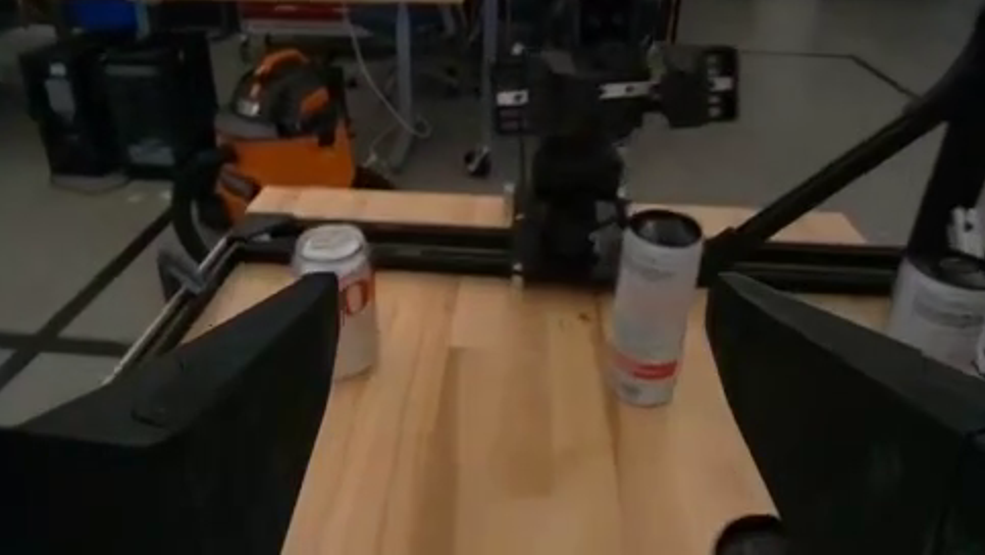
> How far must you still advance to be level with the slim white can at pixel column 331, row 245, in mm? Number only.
387
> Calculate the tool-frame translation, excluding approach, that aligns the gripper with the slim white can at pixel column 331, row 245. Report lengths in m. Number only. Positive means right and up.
(-0.129, -0.164)
